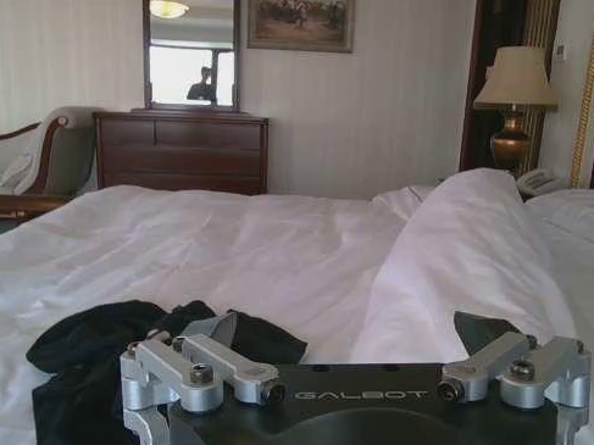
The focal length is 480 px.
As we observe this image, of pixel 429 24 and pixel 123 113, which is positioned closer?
pixel 123 113

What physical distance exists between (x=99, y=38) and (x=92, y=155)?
2.858 ft

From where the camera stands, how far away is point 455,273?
1.362ft

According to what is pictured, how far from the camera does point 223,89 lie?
364.6 centimetres

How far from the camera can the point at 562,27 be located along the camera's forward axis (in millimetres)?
2442

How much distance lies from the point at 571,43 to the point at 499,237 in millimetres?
2427

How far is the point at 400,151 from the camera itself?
3.83 meters

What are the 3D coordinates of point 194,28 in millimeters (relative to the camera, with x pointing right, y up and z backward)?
(-750, 1427, -3531)

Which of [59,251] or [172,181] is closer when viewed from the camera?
[59,251]

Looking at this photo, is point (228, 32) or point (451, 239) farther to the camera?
point (228, 32)

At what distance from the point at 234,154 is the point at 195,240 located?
220.4 cm

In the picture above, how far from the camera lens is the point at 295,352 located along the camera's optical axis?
68.2 cm

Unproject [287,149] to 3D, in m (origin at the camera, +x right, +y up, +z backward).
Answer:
(-0.073, 0.579, -3.796)

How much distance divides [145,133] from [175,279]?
8.368 feet

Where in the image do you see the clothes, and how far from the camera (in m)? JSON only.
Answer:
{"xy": [100, 359], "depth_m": 0.598}

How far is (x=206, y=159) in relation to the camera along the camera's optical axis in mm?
3306

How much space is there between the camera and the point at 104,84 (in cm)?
362.9

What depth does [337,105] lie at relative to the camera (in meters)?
3.73
